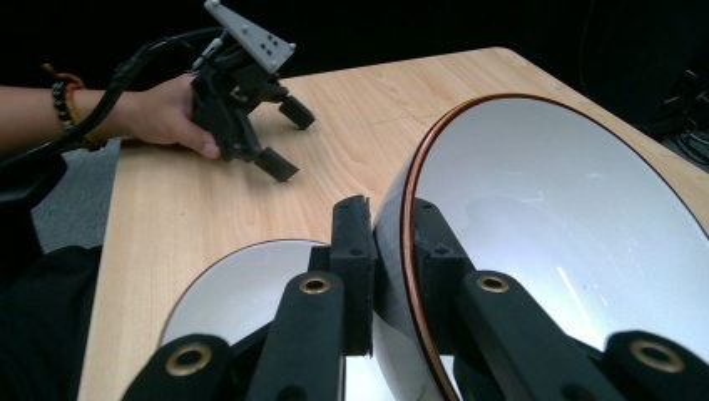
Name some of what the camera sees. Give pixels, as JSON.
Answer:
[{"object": "bowl", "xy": [552, 218]}]

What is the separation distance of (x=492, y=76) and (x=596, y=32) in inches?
41.60

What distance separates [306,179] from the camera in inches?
14.87

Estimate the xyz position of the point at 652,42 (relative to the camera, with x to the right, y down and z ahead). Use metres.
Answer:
(1.001, -0.528, 1.209)

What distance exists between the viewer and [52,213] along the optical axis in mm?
1251

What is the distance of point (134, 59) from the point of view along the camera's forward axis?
0.314 meters

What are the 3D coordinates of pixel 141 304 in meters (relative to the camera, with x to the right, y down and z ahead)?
(-0.161, 0.080, 0.274)

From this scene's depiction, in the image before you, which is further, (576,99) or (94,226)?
(94,226)

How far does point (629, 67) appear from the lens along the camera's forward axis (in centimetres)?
128.3

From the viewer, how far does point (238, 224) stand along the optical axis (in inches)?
13.08

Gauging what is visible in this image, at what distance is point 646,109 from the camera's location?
133.8 cm

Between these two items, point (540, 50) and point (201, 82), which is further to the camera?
point (540, 50)

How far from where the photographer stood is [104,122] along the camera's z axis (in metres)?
0.365

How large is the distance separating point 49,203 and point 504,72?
151.6 cm

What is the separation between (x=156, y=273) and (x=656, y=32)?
1583 mm

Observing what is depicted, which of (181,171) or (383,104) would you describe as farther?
(383,104)

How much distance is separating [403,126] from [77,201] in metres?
1.353

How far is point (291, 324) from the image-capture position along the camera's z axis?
5.9 cm
